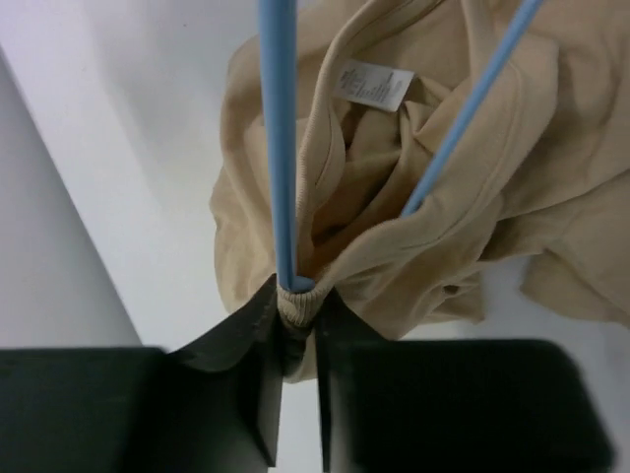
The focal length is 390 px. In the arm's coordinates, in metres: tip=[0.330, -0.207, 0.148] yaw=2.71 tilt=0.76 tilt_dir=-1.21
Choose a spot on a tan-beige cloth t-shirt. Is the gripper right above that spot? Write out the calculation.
Tan-beige cloth t-shirt: pixel (535, 179)
Going straight down, the gripper lands at: (425, 201)
Gap right in the picture ≈ 0.065 m
Gap up in the picture ≈ 0.029 m
Picture right, in the arm's axes = (cos(yaw), sin(yaw)) = (cos(2.71), sin(2.71)) = (-0.908, 0.418)
Picture up, in the arm's axes = (-sin(yaw), cos(yaw)) = (-0.418, -0.908)
Move = gap right × picture right + gap up × picture up = 0.065 × (-0.908, 0.418) + 0.029 × (-0.418, -0.908) = (-0.071, 0.001) m
Goal = tip + move = (0.330, -0.207) + (-0.071, 0.001) = (0.259, -0.206) m
Length of the move = √((-0.071)² + 0.001²) = 0.071 m
Lined up (within 0.02 m)? 0.071 ≥ 0.02, so no
